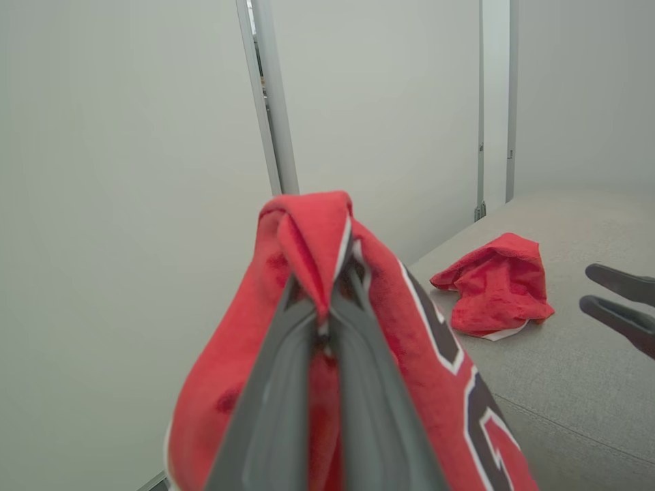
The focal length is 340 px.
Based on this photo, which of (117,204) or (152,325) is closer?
(117,204)

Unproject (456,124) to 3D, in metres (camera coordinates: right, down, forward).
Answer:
(0.508, -0.475, 1.274)

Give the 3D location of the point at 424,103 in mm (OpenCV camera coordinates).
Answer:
(326, -477, 1095)

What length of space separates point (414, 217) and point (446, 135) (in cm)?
34.7

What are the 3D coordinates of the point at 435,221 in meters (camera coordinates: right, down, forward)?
(0.428, -0.094, 1.301)

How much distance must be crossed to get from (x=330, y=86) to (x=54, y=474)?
940mm

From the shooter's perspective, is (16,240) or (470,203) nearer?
(16,240)

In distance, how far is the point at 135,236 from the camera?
0.572 metres

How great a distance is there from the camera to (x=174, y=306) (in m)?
0.641

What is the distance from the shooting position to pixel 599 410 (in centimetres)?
36.0

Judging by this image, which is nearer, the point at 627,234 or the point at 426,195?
the point at 627,234

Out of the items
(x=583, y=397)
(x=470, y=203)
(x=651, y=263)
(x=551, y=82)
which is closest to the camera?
(x=583, y=397)

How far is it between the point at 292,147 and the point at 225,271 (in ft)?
1.042

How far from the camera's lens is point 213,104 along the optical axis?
0.624 m

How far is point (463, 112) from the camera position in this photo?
1.296 meters

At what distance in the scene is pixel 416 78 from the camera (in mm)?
1036

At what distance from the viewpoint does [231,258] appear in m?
0.710

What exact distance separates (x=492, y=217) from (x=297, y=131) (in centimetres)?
58.1

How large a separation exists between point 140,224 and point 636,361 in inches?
29.44

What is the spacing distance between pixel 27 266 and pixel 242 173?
385 millimetres

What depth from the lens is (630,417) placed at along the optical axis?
1.128 feet

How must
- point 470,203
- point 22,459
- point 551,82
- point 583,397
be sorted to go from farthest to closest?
point 470,203
point 551,82
point 22,459
point 583,397

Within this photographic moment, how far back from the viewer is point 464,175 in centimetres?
139.8
